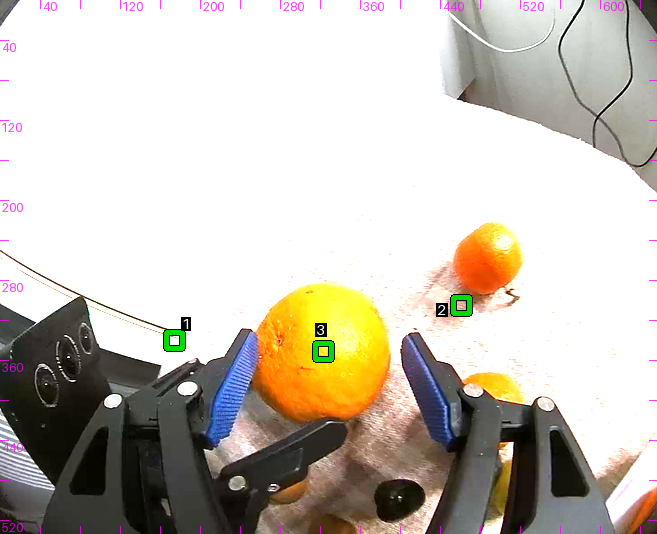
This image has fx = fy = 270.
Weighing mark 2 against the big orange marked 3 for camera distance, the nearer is the big orange marked 3.
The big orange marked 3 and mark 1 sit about 21.6 centimeters from each other.
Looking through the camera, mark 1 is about 24.4 centimeters away.
